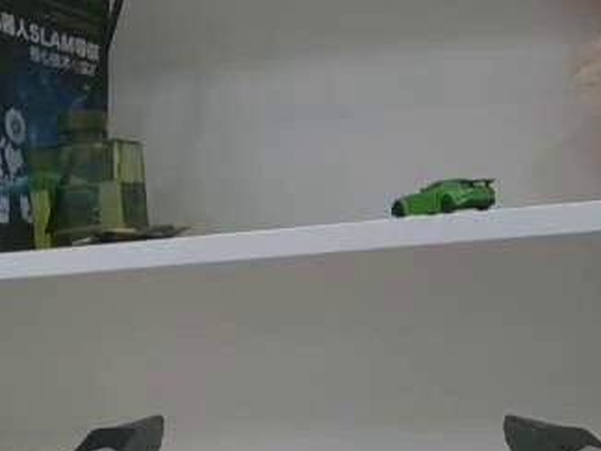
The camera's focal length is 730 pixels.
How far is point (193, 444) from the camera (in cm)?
74.8
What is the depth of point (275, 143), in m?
0.715
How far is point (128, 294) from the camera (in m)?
0.752
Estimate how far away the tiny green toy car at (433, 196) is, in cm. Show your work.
Actual size ≈ 7.0 cm
Opposite edges: (398, 199), (494, 192)
Size in pixels = √((494 − 398)² + (199 − 192)²) = 96 px
Depth = focal length × actual size ÷ size in pixels = 730 × 7.0 ÷ 96 = 53.2 cm
